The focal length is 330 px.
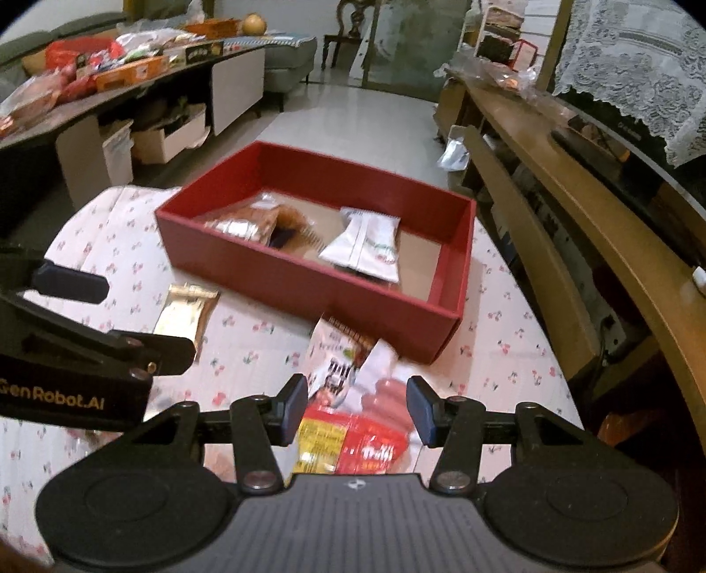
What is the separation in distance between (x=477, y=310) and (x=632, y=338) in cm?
18.6

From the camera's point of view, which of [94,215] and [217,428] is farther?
[94,215]

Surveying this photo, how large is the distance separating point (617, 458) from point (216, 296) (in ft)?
1.006

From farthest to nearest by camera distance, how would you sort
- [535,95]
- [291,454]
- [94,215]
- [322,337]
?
[535,95]
[94,215]
[322,337]
[291,454]

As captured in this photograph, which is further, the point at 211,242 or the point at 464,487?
the point at 211,242

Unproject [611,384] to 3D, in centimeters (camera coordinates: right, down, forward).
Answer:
(27.9, 8.5, 27.2)

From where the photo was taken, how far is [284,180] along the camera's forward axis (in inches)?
15.90

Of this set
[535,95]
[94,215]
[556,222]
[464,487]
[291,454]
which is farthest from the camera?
[535,95]

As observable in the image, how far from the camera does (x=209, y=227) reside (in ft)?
0.906

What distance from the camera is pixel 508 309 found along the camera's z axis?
1.126 ft

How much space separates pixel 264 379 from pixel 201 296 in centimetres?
10.2

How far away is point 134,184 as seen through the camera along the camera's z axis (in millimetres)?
671

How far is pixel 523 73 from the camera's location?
28.63 inches

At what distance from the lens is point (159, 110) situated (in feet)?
2.390

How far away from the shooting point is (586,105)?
50.1cm

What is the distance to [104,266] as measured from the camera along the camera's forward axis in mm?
294

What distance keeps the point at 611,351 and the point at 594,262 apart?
12.3 cm

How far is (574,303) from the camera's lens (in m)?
0.302

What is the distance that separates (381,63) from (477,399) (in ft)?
8.979

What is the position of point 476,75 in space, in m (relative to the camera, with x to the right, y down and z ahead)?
(0.419, -0.806, 0.879)

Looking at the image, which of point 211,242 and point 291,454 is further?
point 211,242

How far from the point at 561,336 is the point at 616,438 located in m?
0.140

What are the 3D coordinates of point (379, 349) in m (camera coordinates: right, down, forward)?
(0.018, 0.034, 0.257)
